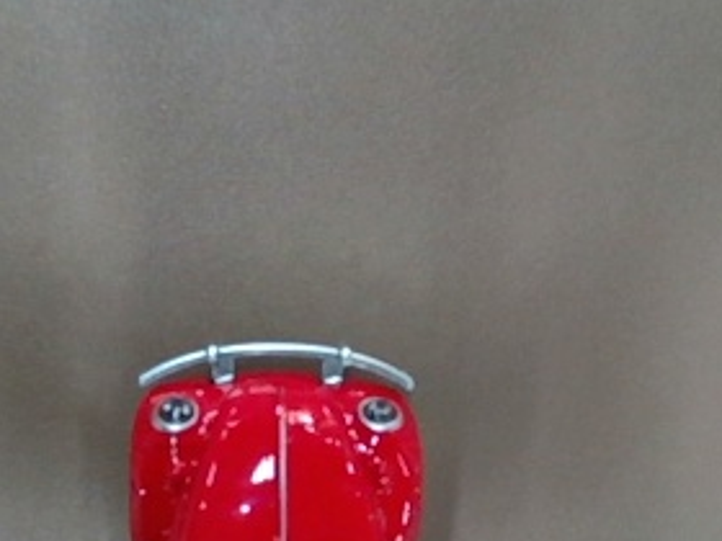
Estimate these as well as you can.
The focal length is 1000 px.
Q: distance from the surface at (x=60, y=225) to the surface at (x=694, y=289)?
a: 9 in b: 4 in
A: b
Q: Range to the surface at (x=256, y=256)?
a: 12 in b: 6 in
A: b
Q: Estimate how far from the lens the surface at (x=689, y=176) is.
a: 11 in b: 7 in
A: b
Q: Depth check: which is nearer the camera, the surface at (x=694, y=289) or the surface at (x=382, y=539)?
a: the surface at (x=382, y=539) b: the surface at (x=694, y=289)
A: a
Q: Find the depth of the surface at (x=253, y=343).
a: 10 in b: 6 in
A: b
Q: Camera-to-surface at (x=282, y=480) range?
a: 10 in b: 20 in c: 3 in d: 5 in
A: d
